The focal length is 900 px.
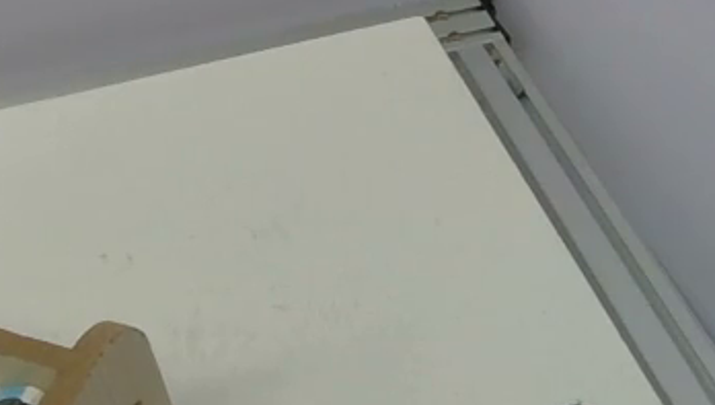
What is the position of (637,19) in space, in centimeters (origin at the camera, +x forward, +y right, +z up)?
(58.0, 17.3, 11.2)

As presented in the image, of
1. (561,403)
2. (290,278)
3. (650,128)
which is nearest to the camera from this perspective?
(561,403)

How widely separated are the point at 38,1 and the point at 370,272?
0.33 m

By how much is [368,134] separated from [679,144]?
20.0 cm

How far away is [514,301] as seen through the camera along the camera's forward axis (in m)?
0.53

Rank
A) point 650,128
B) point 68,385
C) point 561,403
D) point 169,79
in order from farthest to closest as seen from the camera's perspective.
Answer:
point 169,79 → point 650,128 → point 561,403 → point 68,385

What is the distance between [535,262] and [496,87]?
180mm

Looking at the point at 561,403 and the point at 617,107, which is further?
the point at 617,107

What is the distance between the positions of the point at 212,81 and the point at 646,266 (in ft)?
1.09

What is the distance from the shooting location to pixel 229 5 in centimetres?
71.0

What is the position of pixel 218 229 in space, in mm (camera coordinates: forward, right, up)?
(569, -89, -18)

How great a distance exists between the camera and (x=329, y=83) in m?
0.67

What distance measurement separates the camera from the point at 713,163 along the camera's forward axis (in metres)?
0.53

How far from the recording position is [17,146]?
0.63 metres

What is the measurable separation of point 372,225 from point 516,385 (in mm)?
142

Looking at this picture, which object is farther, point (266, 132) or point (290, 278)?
point (266, 132)

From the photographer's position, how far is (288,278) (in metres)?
0.54

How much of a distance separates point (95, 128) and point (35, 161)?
49 mm

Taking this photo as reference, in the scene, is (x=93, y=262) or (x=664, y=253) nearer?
(x=93, y=262)

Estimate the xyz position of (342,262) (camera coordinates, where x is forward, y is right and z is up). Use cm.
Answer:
(54.9, -1.0, -3.7)

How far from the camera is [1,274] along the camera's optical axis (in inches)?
21.48

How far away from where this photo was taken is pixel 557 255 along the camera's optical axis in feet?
1.81

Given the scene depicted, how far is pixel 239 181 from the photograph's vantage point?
23.55 inches
